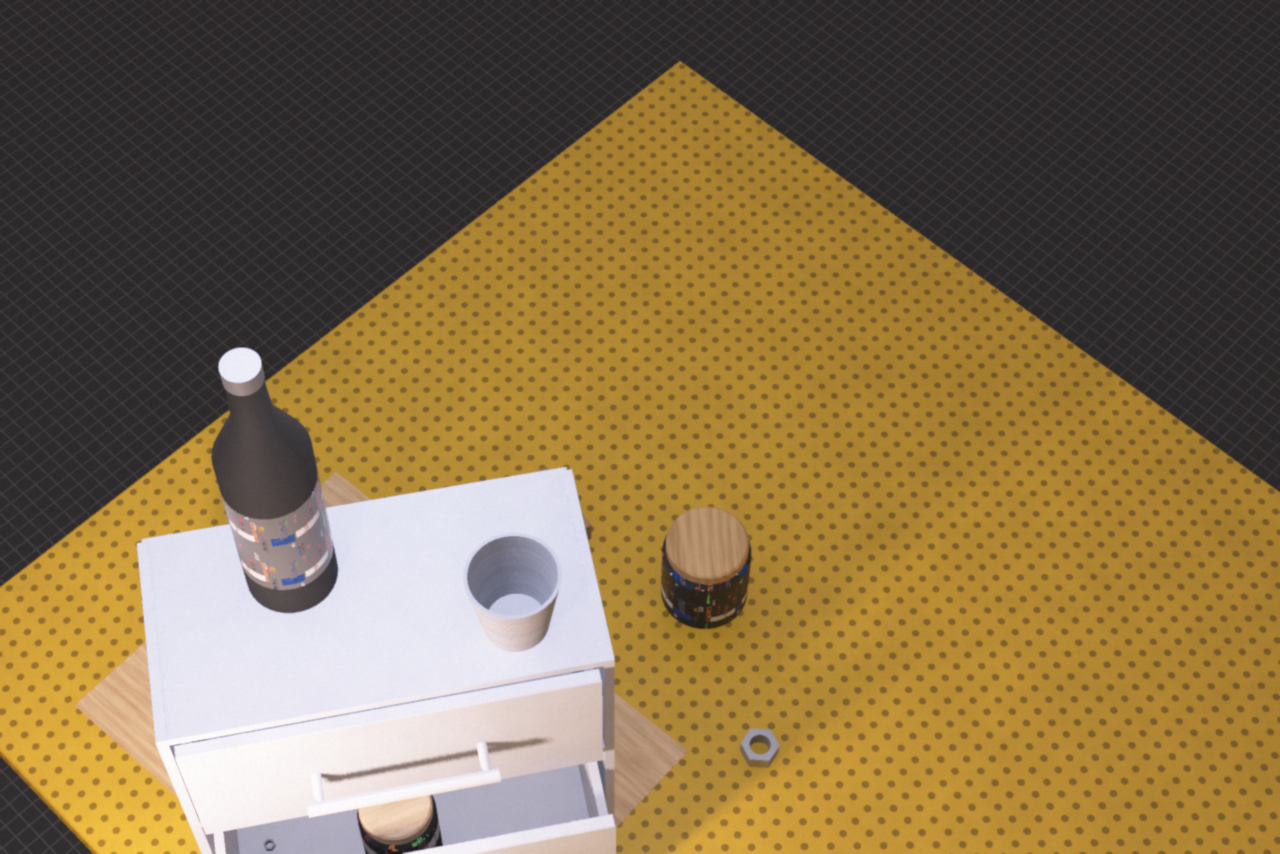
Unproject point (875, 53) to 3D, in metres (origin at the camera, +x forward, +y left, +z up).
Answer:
(3.694, -0.401, 0.636)

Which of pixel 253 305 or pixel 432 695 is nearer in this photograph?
pixel 432 695

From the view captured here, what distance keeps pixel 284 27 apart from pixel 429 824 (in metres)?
2.114

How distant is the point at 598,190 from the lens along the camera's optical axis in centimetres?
245.7

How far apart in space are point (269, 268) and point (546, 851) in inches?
68.70

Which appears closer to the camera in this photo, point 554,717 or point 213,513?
point 554,717

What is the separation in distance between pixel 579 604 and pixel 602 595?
39.1 centimetres

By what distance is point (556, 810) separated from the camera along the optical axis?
2.033 meters

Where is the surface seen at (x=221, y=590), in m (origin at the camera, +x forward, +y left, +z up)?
(1.785, 0.344, -0.134)

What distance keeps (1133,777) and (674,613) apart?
46.7cm

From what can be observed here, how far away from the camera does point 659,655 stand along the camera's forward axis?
2.136 metres

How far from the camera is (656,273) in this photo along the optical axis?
2.393m

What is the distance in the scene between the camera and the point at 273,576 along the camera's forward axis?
1.723 metres

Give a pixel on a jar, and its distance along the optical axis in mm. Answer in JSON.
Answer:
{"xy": [705, 568], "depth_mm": 2071}

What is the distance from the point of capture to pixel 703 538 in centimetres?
208.9

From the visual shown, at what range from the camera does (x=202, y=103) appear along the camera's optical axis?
361.7cm

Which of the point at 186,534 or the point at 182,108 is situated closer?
the point at 186,534

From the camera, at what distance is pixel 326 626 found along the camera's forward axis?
1.768 meters
